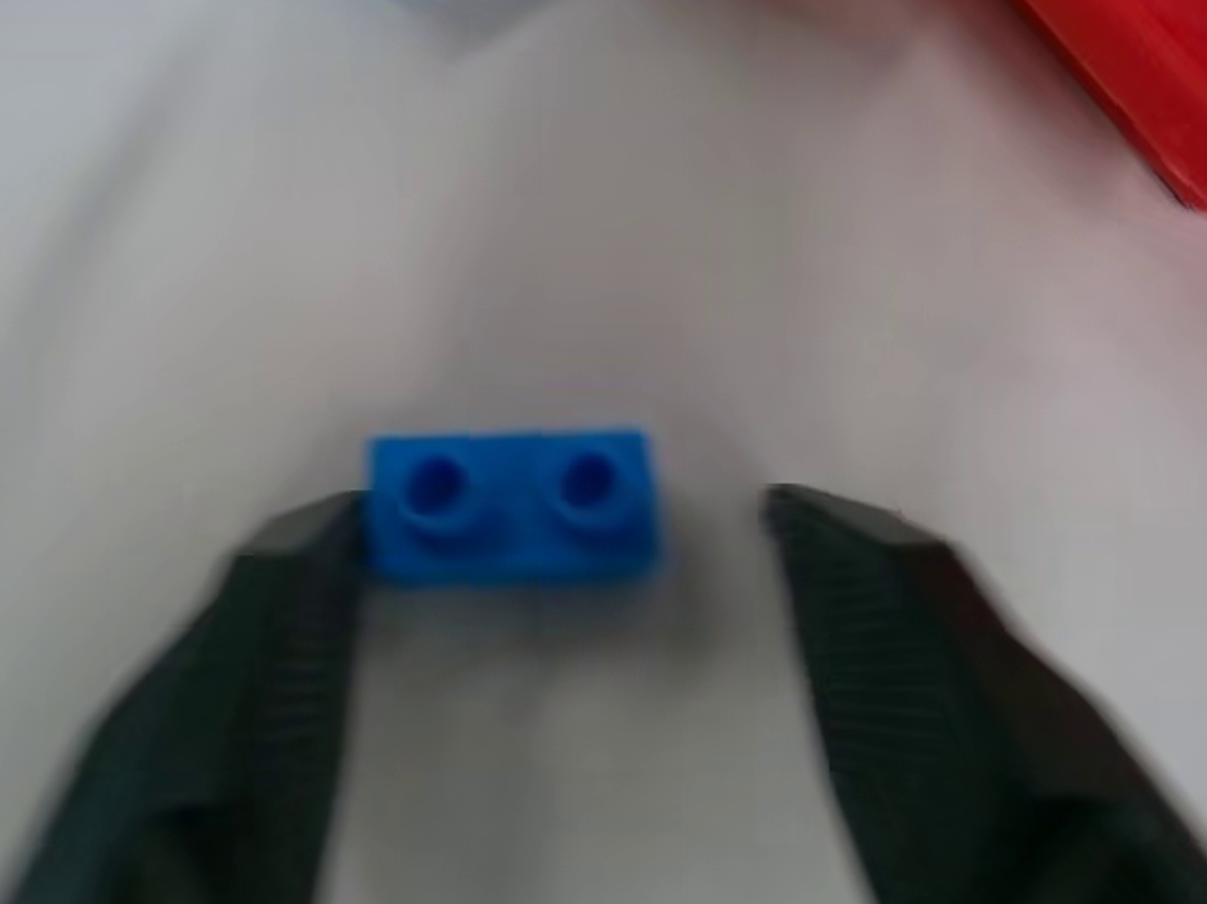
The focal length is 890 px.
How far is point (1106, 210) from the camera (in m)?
0.12
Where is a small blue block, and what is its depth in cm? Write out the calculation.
Pixel: (513, 507)
Opposite edges: (366, 513), (656, 505)
Apparent size = √((656 - 366)² + (513 - 505)²) = 290 px
Real size ≈ 3.2 cm
Depth = focal length · real size / apparent size = 890 · 3.2 / 290 = 9.8 cm
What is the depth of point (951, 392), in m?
0.11
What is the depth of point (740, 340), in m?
0.11
